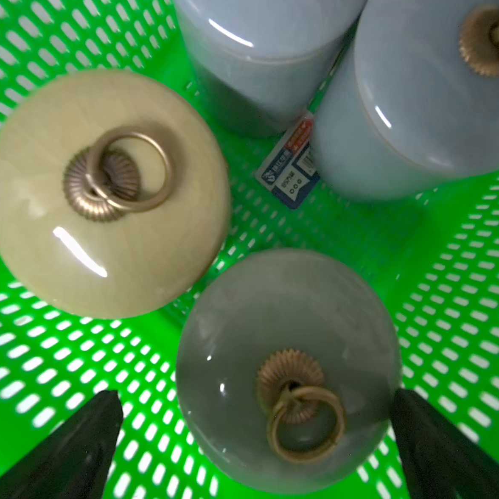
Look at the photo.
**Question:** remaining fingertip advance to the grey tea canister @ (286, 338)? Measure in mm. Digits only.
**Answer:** 5

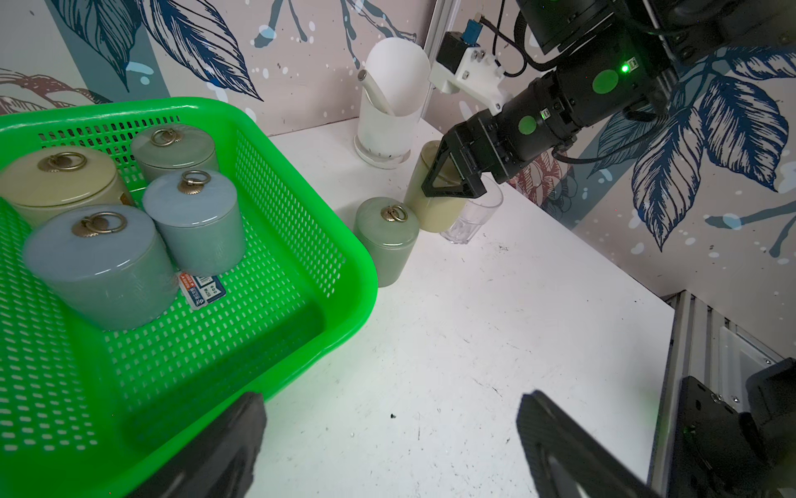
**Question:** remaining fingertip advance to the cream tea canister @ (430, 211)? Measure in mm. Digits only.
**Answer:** 275

